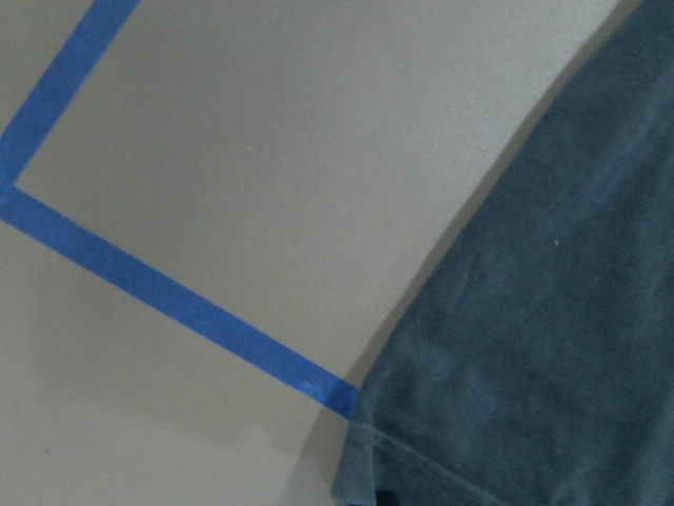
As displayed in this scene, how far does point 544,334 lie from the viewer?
16.7 centimetres

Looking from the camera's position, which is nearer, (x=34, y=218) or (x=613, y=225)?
(x=34, y=218)

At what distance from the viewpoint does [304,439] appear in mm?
156

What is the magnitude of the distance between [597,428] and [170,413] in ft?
0.47

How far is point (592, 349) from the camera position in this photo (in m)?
0.17

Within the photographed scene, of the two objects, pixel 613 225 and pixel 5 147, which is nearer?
pixel 5 147

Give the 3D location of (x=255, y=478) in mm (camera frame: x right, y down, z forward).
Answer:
(-26, 70, 154)

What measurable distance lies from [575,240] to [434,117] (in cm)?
6.4

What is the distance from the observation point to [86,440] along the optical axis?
145 millimetres

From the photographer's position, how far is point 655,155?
6.60 inches

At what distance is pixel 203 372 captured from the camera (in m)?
0.15

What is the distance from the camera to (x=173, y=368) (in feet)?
0.49

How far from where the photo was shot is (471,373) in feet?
0.53

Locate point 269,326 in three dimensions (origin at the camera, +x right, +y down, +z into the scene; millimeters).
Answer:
(-21, 22, 152)

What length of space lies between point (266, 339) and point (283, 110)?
71mm

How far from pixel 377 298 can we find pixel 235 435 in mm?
62

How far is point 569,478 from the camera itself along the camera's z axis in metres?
0.17

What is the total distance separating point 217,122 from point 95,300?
64mm

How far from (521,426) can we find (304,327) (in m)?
0.08

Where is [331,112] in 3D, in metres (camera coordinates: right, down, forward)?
(-0.002, -0.045, 0.153)
